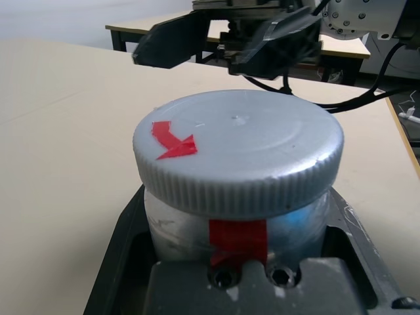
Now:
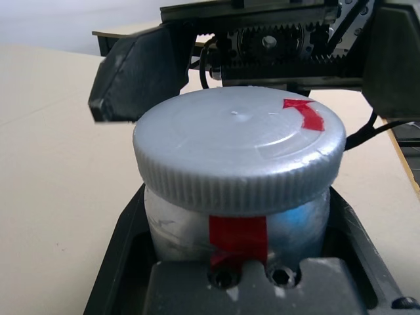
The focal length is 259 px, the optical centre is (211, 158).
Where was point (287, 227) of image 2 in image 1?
on the gripper
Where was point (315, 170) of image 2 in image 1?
on the gripper
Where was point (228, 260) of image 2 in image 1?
on the gripper
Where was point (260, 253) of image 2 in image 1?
on the gripper
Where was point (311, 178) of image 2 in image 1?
on the gripper
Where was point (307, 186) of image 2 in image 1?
on the gripper
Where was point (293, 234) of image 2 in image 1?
on the gripper
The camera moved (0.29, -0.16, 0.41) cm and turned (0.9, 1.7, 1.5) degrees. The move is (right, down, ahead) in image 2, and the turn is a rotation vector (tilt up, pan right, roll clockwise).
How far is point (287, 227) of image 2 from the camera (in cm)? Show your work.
Same point in image 1: it moves with the camera, so can't triangulate
Depth by eye ≈ 6.7 cm
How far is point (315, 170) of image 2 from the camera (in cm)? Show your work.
Same point in image 1: it moves with the camera, so can't triangulate
Depth by eye ≈ 6.1 cm
